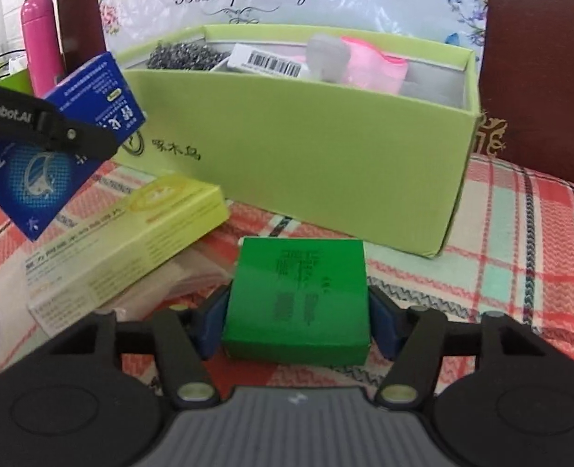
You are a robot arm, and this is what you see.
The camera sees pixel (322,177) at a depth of 182 mm.
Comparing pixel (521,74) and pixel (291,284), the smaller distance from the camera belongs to pixel (291,284).
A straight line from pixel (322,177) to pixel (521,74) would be 213 mm long.
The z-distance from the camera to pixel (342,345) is 113 mm.
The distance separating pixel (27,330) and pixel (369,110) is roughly 216 mm.
